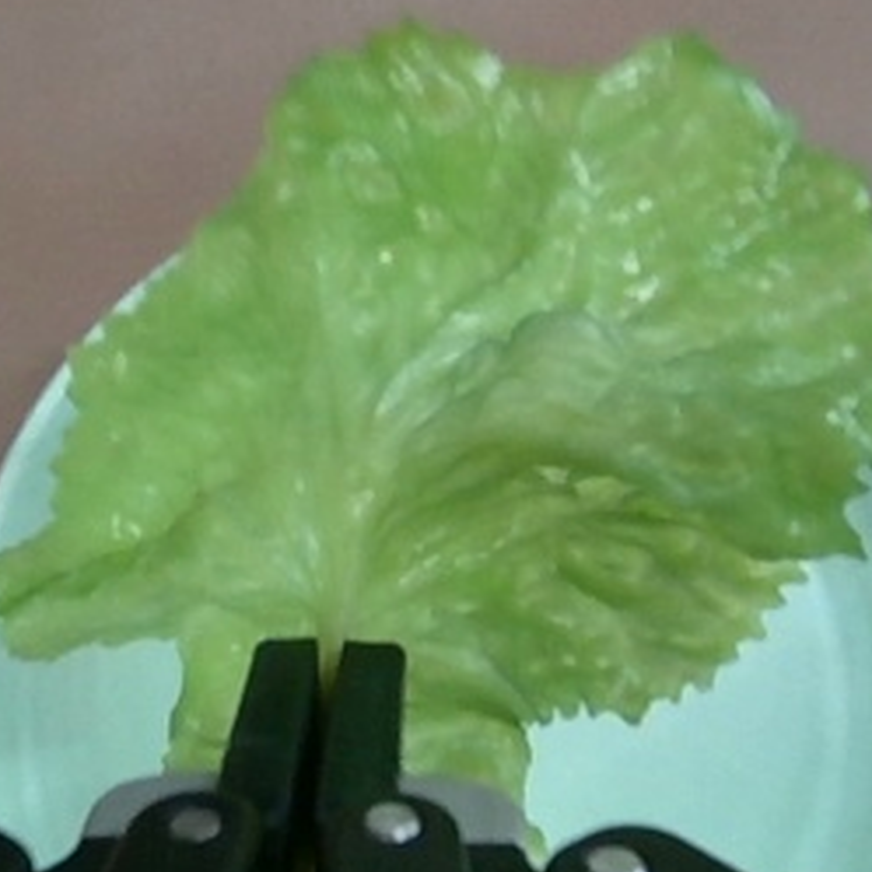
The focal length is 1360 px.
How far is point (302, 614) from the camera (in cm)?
15.9
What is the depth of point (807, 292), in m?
0.174
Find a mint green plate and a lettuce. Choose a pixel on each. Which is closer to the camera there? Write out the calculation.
Mint green plate: pixel (863, 761), depth: about 25.6 cm
Lettuce: pixel (527, 369), depth: about 16.8 cm
Compare the depths: 16.8 < 25.6
Closer: lettuce
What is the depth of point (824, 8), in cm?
32.6
